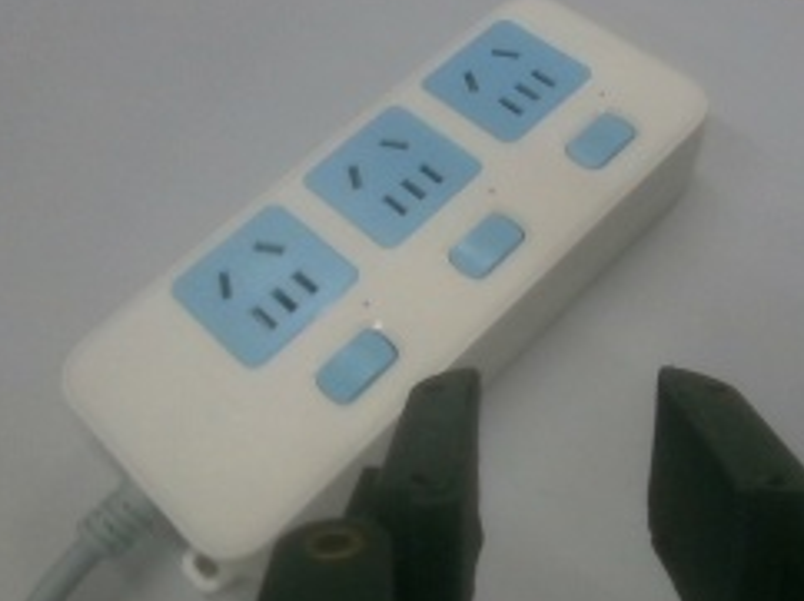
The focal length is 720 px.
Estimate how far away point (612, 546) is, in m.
0.17
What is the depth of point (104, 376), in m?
0.16
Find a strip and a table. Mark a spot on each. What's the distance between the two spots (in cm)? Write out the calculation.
Strip: at (380, 270), depth ≈ 17.0 cm
Table: at (1, 114), depth ≈ 23.8 cm
Offset across the image ≈ 15.1 cm
Depth offset = 23.8 - 17.0 = 6.8 cm
Total distance = √(offset across the image² + depth offset²) = √(15.1² + 6.8²) = 16.6 cm
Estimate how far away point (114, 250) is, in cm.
21.2
